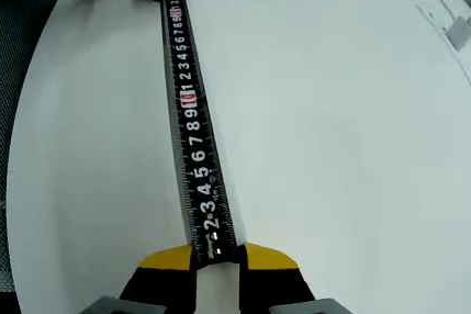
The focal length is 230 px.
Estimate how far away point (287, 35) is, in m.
0.181
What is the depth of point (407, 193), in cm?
12.6
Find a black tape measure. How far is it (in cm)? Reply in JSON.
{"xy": [202, 190], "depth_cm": 11.8}
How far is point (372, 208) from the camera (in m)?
0.125
